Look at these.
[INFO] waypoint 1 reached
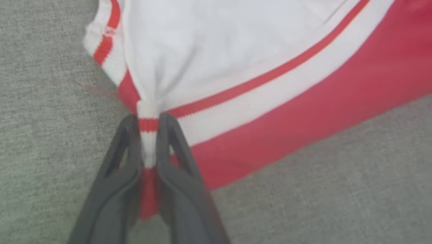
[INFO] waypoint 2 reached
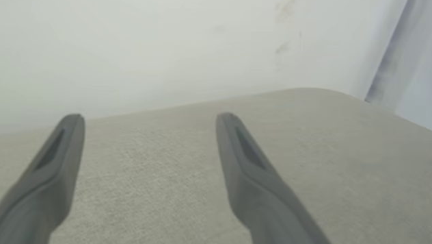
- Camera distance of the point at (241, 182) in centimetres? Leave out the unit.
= 8.3
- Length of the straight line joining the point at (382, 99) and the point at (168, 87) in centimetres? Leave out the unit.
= 75.3
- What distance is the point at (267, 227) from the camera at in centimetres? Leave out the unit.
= 7.3
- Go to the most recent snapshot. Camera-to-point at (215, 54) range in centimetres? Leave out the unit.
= 65.8
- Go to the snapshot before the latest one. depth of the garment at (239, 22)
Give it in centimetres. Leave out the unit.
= 14.8
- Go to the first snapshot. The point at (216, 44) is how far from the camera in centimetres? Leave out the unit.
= 13.8
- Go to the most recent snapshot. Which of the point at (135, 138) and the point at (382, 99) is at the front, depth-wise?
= point at (135, 138)
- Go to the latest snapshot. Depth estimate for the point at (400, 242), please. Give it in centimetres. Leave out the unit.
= 28.8
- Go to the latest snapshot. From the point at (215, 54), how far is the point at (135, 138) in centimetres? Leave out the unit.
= 35.4
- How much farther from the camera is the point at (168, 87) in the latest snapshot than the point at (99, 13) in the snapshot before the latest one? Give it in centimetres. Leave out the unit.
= 48.0
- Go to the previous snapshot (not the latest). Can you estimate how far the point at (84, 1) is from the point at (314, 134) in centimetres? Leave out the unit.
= 12.1
